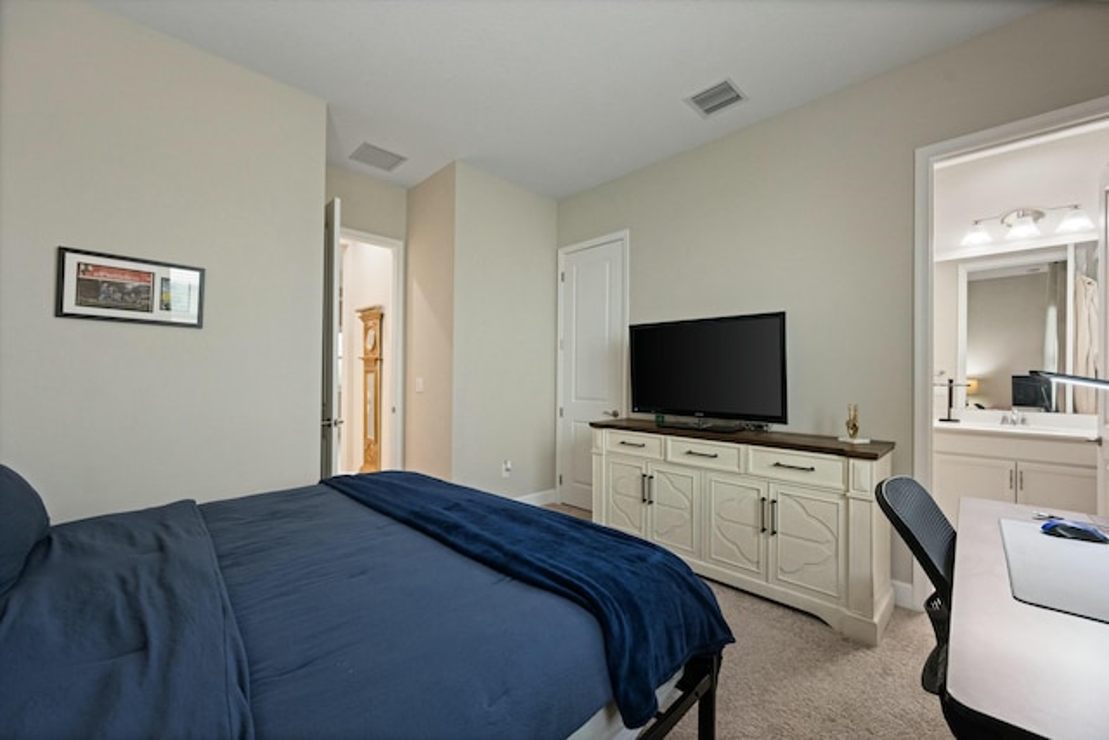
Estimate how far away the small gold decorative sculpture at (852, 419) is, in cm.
262.1
